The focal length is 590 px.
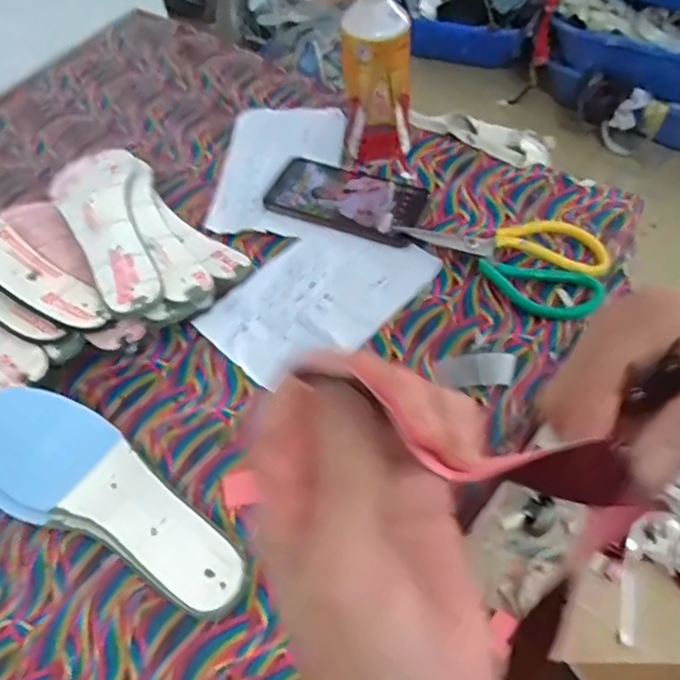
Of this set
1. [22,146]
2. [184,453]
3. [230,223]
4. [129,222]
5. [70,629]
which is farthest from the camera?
[22,146]

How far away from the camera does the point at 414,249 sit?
0.58 metres

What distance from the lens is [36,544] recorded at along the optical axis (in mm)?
433

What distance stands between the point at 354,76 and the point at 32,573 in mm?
510

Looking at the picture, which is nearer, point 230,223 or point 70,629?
point 70,629

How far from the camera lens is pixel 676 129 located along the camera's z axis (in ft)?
5.20

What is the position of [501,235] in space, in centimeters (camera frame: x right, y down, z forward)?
(15.2, -9.9, 55.9)

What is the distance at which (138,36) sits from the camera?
844 millimetres

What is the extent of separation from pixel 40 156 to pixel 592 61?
1460mm

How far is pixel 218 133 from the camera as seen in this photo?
70.3 centimetres

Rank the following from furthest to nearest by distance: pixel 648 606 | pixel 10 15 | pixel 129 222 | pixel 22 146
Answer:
pixel 648 606
pixel 10 15
pixel 22 146
pixel 129 222

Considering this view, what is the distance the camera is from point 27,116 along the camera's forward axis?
74.6 centimetres

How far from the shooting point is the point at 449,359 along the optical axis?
49.5cm

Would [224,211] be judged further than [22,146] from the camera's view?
No

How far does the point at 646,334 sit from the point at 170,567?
12.93 inches

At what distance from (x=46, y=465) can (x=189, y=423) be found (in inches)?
4.23

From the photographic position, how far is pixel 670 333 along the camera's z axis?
23.0 centimetres

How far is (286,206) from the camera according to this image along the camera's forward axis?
60.8 centimetres

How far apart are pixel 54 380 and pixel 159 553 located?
0.646 ft

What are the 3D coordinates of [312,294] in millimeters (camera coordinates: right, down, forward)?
(-26, -42, 549)

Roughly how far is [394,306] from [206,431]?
0.657 feet

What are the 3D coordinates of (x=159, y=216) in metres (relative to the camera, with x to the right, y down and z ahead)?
(-0.169, -0.116, 0.556)

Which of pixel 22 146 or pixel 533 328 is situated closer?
pixel 533 328
